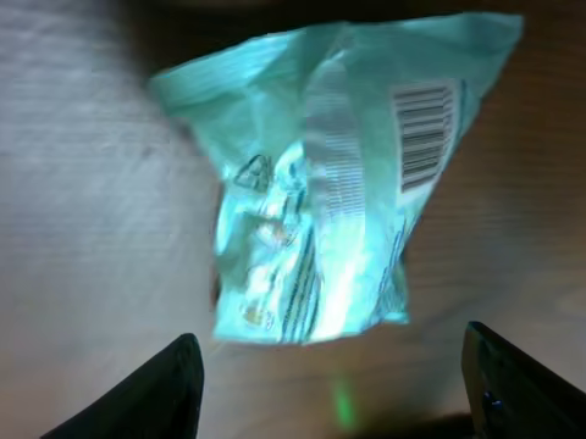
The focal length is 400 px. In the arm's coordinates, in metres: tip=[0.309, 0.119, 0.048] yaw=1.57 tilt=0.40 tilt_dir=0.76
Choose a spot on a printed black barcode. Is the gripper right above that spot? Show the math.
Printed black barcode: at (427, 128)
Spot straight below the gripper: (289, 254)
Gap right in the image ≈ 0.037 m
Gap up in the image ≈ 0.040 m
Image right, in the arm's axes = (cos(yaw), sin(yaw)) = (cos(1.57), sin(1.57)) = (0.001, 1.000)
Image up, in the arm's axes = (-sin(yaw), cos(yaw)) = (-1.000, 0.001)
Move = gap right × image right + gap up × image up = 0.037 × (0.001, 1.000) + 0.040 × (-1.000, 0.001) = (-0.040, 0.037) m
Target = tip + move = (0.309, 0.119) + (-0.040, 0.037) = (0.269, 0.156) m
Length of the move = √((-0.040)² + 0.037²) = 0.054 m
Lined up (within 0.02 m)? 0.054 ≥ 0.02, so no
